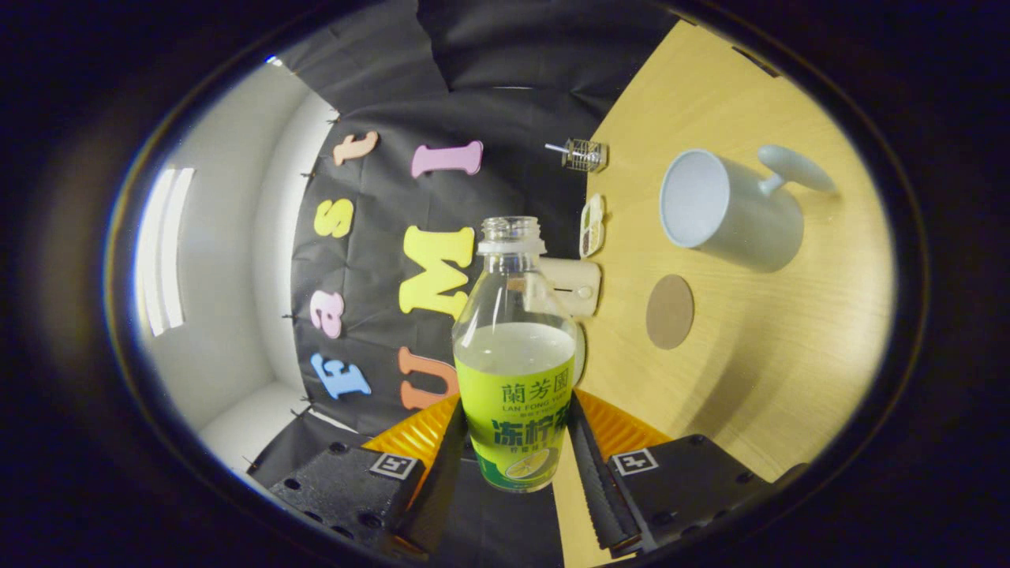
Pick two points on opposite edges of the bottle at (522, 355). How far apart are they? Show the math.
Real size ≈ 5.5 cm
Edge pixels: (454, 355), (574, 355)
Size in pixels = 574 − 454 = 120 px
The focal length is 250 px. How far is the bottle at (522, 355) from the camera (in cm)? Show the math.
Distance from the camera = focal length × real size / size in pixels = 250 × 5.5 / 120 = 11.5 cm
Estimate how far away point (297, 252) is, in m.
0.896
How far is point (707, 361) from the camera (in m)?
0.205
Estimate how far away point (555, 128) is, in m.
0.733
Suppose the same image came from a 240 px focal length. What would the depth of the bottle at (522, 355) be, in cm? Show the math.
Distance from the camera = focal length × real size / size in pixels = 240 × 5.5 / 120 = 11.0 cm
